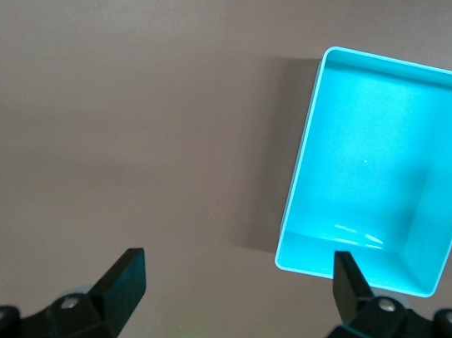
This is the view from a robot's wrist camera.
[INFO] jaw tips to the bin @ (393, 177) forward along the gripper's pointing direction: 0.363 metres.
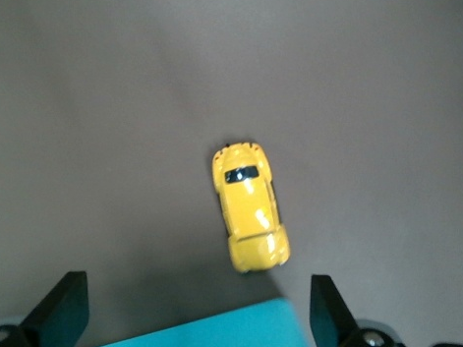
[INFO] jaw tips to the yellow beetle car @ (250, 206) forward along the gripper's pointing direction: 0.127 metres.
